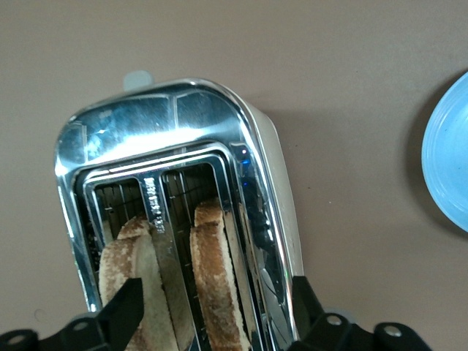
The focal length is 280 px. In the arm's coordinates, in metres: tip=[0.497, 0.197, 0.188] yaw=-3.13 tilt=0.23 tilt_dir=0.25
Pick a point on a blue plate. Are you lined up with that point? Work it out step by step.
Blue plate: at (446, 135)
Spot straight below the gripper: (218, 285)
Gap right in the picture ~ 0.195 m
Gap up in the picture ~ 0.084 m
Picture right, in the arm's axes = (cos(yaw), sin(yaw)) = (cos(-3.13), sin(-3.13)) = (-1.000, -0.012)
Picture up, in the arm's axes = (-sin(yaw), cos(yaw)) = (0.012, -1.000)
Move = gap right * picture right + gap up * picture up = 0.195 * (-1.000, -0.012) + 0.084 * (0.012, -1.000) = (-0.194, -0.086) m
New position = tip + move = (0.497, 0.197) + (-0.194, -0.086) = (0.303, 0.111) m
Distance to move = sqrt((-0.194)**2 + (-0.086)**2) = 0.212 m
Lined up (within 0.02 m)? 0.212 >= 0.02, so no
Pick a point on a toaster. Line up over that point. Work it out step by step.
Toaster: at (155, 150)
Spot straight below the gripper: (218, 285)
Gap right in the picture ~ -0.044 m
Gap up in the picture ~ 0.079 m
Picture right, in the arm's axes = (cos(yaw), sin(yaw)) = (cos(-3.13), sin(-3.13)) = (-1.000, -0.012)
Picture up, in the arm's axes = (-sin(yaw), cos(yaw)) = (0.012, -1.000)
Move = gap right * picture right + gap up * picture up = -0.044 * (-1.000, -0.012) + 0.079 * (0.012, -1.000) = (0.045, -0.078) m
New position = tip + move = (0.497, 0.197) + (0.045, -0.078) = (0.542, 0.119) m
Distance to move = sqrt(0.045**2 + (-0.078)**2) = 0.090 m
Lined up to begin with (within 0.02 m)? 0.090 >= 0.02, so no
